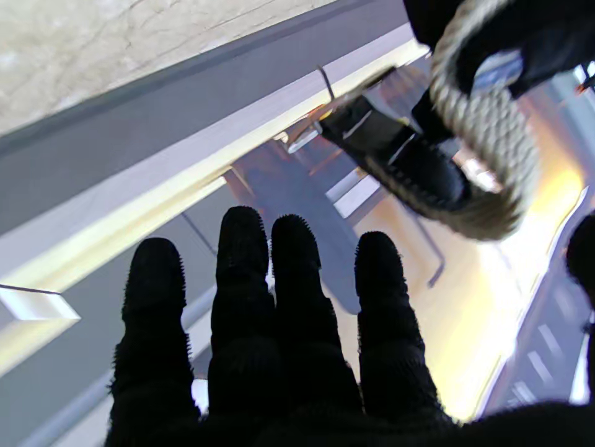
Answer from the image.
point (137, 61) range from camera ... 0.362 metres
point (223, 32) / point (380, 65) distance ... 0.282 metres
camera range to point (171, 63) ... 0.415 metres
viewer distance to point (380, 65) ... 0.577 metres
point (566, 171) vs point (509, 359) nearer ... Point (509, 359)
